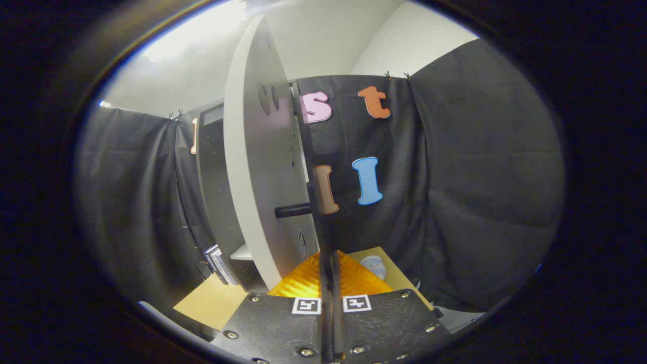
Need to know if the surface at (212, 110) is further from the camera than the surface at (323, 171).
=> nope
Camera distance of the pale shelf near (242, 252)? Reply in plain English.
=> The depth of the pale shelf near (242, 252) is 0.51m.
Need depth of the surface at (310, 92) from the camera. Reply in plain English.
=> The camera is separated from the surface at (310, 92) by 0.82m.
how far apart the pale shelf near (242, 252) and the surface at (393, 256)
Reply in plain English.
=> The pale shelf near (242, 252) and the surface at (393, 256) sit about 0.96m from each other.
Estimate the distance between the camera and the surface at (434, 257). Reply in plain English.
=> The camera sees the surface at (434, 257) at a depth of 0.93m.
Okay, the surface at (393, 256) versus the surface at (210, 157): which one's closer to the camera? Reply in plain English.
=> Of the surface at (393, 256) and the surface at (210, 157), the lower depth value goes to the surface at (210, 157).
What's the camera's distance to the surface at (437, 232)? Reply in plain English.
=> The estimated depth of the surface at (437, 232) from the camera is 0.90m.
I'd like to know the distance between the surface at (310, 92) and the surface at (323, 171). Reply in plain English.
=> The distance from the surface at (310, 92) to the surface at (323, 171) is 0.57m.
